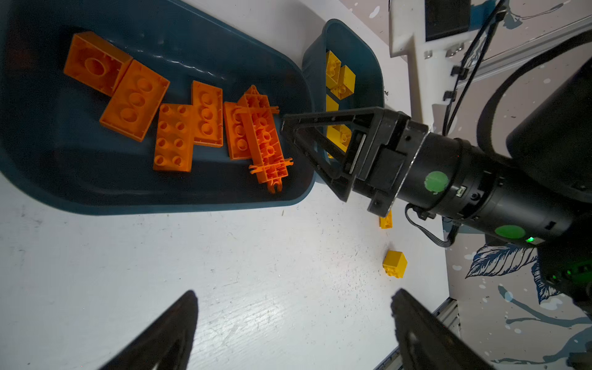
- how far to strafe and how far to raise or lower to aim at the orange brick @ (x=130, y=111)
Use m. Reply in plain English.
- In the wrist camera view, aligning the jaws with the orange brick @ (x=130, y=111) takes a move of 0.144 metres to the left and 0.056 metres up.
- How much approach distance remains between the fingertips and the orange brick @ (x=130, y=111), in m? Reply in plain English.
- Along the tool axis, the orange brick @ (x=130, y=111) sits beyond the tool tip by 0.131 metres.
